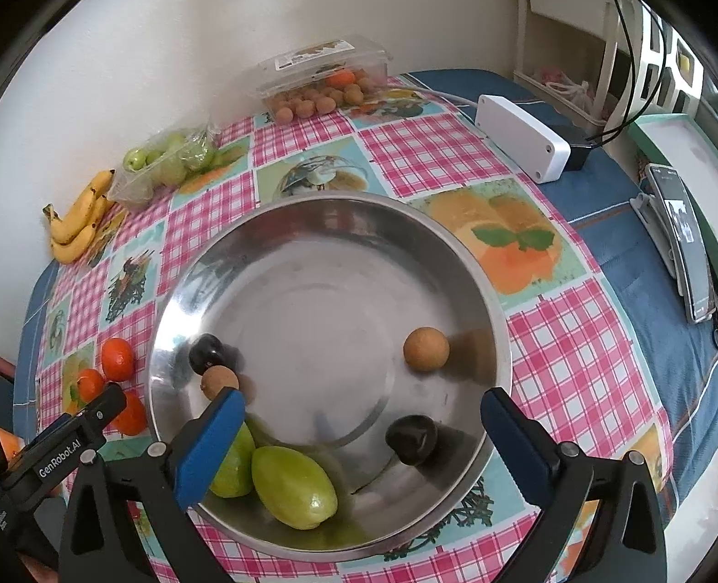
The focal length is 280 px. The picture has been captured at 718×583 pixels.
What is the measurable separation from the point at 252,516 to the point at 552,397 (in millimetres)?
192

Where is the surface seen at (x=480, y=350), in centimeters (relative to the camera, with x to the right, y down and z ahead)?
(6.5, 3.1, 13.8)

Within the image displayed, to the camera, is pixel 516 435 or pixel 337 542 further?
pixel 337 542

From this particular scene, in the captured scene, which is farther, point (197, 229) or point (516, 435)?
point (197, 229)

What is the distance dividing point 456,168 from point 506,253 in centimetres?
10.4

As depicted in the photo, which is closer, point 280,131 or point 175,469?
point 175,469

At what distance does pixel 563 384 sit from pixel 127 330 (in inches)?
14.78

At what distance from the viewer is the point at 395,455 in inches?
5.36

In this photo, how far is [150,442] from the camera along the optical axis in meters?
0.157

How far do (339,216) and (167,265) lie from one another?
19.1 centimetres

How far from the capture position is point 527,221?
0.196 metres

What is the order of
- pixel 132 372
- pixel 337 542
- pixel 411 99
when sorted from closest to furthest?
pixel 337 542 < pixel 132 372 < pixel 411 99

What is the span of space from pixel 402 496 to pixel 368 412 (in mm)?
54

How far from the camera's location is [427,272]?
175 millimetres

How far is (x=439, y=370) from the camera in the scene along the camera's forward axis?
15.4 cm

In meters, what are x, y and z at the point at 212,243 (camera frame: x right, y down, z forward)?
(-0.112, -0.039, 0.192)

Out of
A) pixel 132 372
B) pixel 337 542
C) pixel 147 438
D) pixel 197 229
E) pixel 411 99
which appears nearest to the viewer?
pixel 337 542

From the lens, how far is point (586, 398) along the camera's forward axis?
0.126m

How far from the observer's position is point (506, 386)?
0.379 ft

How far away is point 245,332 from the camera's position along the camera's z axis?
190 millimetres

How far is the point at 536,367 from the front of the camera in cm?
14.4

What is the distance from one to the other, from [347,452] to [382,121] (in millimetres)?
327

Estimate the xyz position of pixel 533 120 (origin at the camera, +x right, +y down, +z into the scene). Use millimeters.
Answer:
(167, -169, 196)
